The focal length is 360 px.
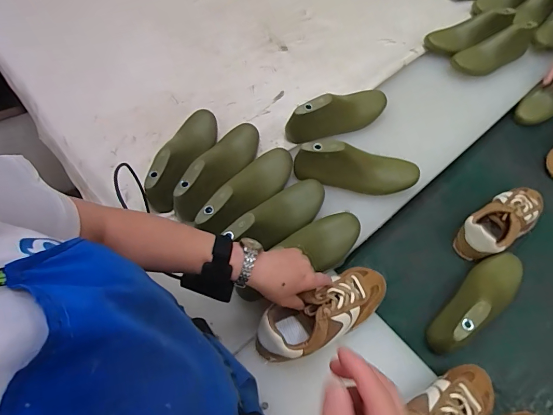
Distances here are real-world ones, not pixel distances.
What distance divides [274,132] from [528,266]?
552mm

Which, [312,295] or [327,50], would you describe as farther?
[327,50]

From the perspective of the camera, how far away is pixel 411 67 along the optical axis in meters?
0.852

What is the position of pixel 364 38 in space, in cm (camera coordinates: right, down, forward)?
(23.0, -44.0, 92.3)

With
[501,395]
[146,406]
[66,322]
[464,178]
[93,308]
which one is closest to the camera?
[66,322]

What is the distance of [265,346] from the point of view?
0.484 m

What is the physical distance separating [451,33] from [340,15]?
291 millimetres

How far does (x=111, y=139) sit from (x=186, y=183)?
233 millimetres

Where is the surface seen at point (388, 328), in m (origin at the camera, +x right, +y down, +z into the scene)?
(0.181, 0.195, 0.574)

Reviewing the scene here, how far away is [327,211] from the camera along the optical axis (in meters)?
0.641

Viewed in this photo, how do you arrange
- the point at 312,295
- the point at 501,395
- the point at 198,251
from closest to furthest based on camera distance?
the point at 198,251 → the point at 312,295 → the point at 501,395

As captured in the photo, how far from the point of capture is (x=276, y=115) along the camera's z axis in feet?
2.544

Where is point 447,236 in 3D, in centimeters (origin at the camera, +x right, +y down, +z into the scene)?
(33.8, 5.8, 69.9)

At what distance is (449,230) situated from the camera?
70.5cm

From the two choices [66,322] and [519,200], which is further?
[519,200]

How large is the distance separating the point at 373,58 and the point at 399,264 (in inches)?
20.40

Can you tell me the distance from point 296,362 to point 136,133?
0.537m

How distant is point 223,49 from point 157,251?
0.692 metres

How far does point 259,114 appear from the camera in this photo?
775mm

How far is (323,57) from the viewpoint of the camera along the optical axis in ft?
2.849

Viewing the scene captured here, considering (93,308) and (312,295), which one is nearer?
(93,308)

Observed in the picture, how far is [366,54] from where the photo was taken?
34.64 inches

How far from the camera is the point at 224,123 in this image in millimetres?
760
